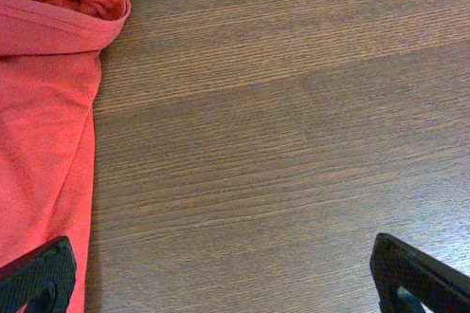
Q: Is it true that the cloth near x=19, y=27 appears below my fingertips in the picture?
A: No
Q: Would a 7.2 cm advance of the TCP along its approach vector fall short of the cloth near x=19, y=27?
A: Yes
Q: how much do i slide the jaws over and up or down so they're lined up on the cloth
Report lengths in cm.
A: left 14.5 / up 5.1
